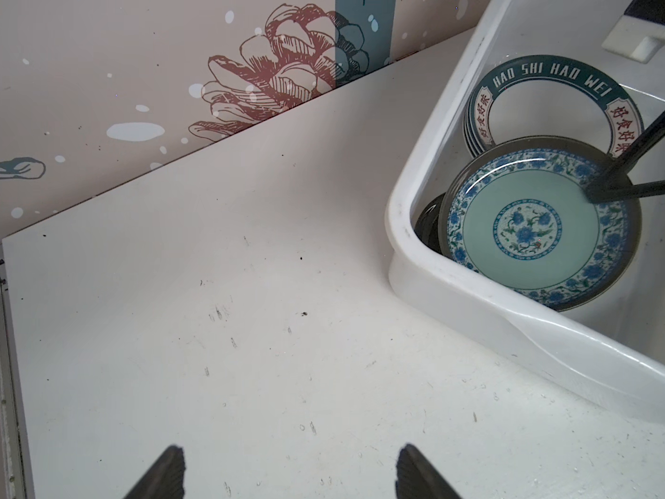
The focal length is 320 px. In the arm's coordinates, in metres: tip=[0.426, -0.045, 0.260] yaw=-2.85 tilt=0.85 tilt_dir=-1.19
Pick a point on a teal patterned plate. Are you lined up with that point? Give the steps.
Teal patterned plate: pixel (522, 228)
Going straight down, the gripper lands at: (309, 427)
Gap right in the picture ≈ 0.206 m
Gap up in the picture ≈ 0.160 m
Picture right, in the arm's axes = (cos(yaw), sin(yaw)) = (cos(-2.85), sin(-2.85)) = (-0.958, -0.287)
Picture up, in the arm's axes = (-sin(yaw), cos(yaw)) = (0.287, -0.958)
Move = gap right * picture right + gap up * picture up = 0.206 * (-0.958, -0.287) + 0.160 * (0.287, -0.958) = (-0.151, -0.212) m
New position = tip + move = (0.426, -0.045) + (-0.151, -0.212) = (0.275, -0.257) m
Length of the move = sqrt((-0.151)^2 + (-0.212)^2) = 0.260 m
Lined up (within 0.02 m)? 0.260 >= 0.02, so no
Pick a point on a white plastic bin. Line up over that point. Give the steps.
White plastic bin: pixel (595, 332)
Going straight down, the gripper lands at: (309, 427)
Gap right in the picture ≈ 0.176 m
Gap up in the picture ≈ 0.053 m
Picture right, in the arm's axes = (cos(yaw), sin(yaw)) = (cos(-2.85), sin(-2.85)) = (-0.958, -0.287)
Picture up, in the arm's axes = (-sin(yaw), cos(yaw)) = (0.287, -0.958)
Move = gap right * picture right + gap up * picture up = 0.176 * (-0.958, -0.287) + 0.053 * (0.287, -0.958) = (-0.153, -0.101) m
New position = tip + move = (0.426, -0.045) + (-0.153, -0.101) = (0.273, -0.146) m
Length of the move = sqrt((-0.153)^2 + (-0.101)^2) = 0.183 m
Lined up to begin with (within 0.02 m)? 0.183 >= 0.02, so no
